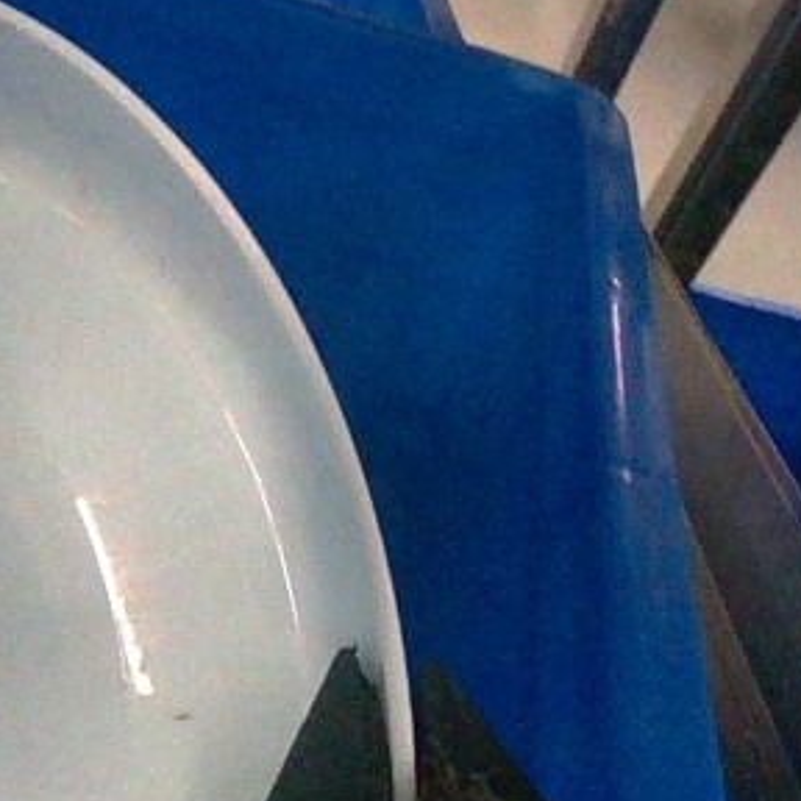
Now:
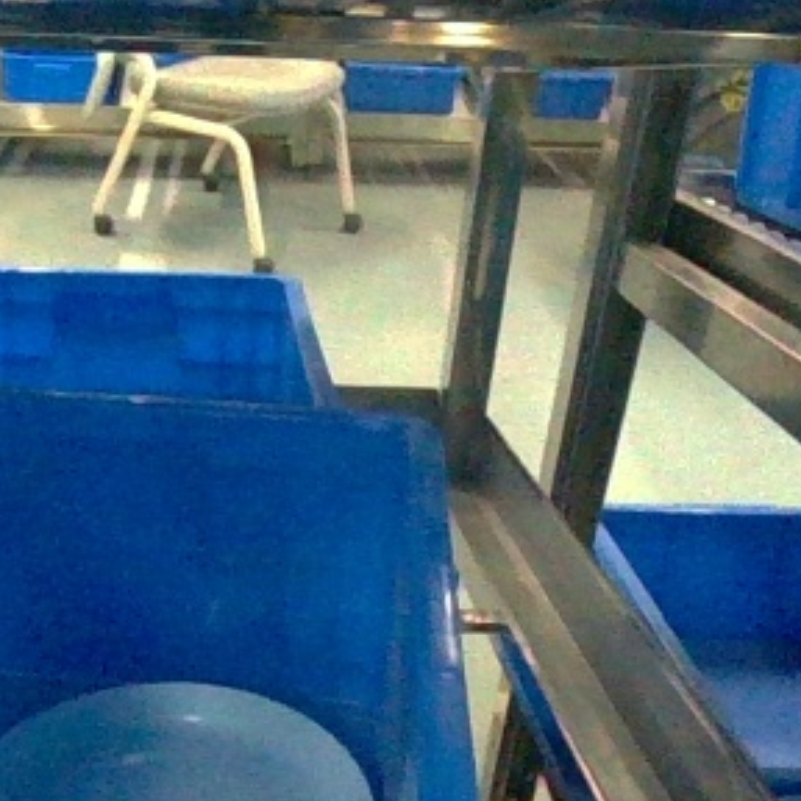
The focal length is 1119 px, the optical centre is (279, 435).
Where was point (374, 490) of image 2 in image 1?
[502, 177]
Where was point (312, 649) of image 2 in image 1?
[359, 368]
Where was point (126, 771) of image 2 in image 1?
hidden
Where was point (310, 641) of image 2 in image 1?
[359, 356]
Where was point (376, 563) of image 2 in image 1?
[476, 276]
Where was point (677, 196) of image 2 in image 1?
out of view
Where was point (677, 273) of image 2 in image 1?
out of view
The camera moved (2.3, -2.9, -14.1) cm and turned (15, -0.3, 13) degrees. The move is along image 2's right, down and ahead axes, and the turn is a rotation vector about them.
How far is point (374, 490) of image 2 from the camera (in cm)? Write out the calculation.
Match in image 1: (502, 177)
Lens distortion: small
Without the rotation = (502, 177) rotated by (-15, 0.3, -13) degrees = (472, 429)
Parallax in x = 472 − 374 = 98 px
Pixels from centre = 472 − 279 = 193 px
Depth = (focal length × move right − pixels from centre × move ahead) / parallax = (1119 × 2.3 − 193 × (-14.1)) / 98 = (2573.7 − (-2721.3)) / 98 = 5295 / 98 = 54.0 cm
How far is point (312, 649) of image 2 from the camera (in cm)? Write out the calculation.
Match in image 1: (359, 368)
Lens distortion: small
Without the rotation = (359, 368) rotated by (-15, 0.3, -13) degrees = (382, 644)
Parallax in x = 382 − 312 = 70 px
Pixels from centre = 382 − 279 = 103 px
Depth = (focal length × move right − pixels from centre × move ahead) / parallax = (1119 × 2.3 − 103 × (-14.1)) / 70 = (2573.7 − (-1452.3)) / 70 = 4026 / 70 = 57.5 cm
